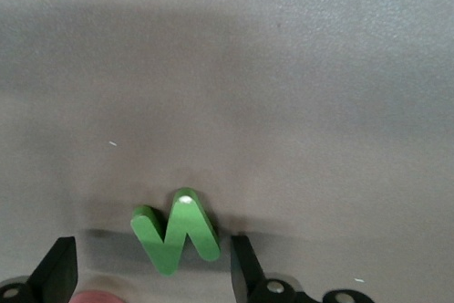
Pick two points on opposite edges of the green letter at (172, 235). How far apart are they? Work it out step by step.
Real size ~ 3.1 cm
Edges: (143, 247), (209, 220)
Size in the image = sqrt((209 - 143)**2 + (247 - 220)**2) = 71 px
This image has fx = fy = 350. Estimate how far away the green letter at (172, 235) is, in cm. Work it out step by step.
Distance = focal length * real size / size in the image = 350 * 3.1 / 71 = 15.3 cm
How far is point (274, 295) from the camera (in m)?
0.11
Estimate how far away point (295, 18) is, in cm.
12.9
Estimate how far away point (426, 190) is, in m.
0.14
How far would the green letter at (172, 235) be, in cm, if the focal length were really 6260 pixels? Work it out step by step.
Distance = focal length * real size / size in the image = 6260 * 3.1 / 71 = 273.3 cm
